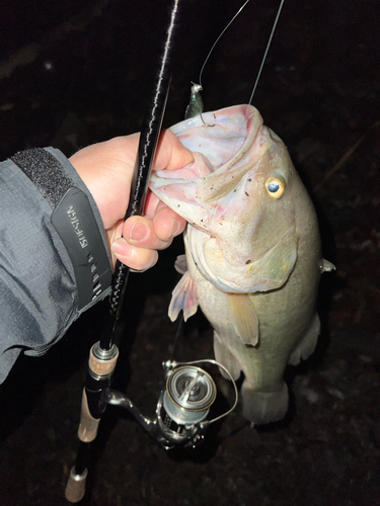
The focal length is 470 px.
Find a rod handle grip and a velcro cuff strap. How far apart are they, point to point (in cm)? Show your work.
Rod handle grip: at (76, 486), depth ~ 51.0 cm
Velcro cuff strap: at (71, 223), depth ~ 35.4 cm
Offset in the image plane ~ 27.9 cm
Depth offset = 51.0 - 35.4 = 15.6 cm
Distance = sqrt(offset in the image plane**2 + depth offset**2) = sqrt(27.9**2 + 15.6**2) = 32.0 cm
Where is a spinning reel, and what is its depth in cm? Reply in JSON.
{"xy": [179, 405], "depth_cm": 42.0}
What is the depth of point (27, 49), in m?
0.463
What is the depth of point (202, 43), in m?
0.532
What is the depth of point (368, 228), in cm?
66.3
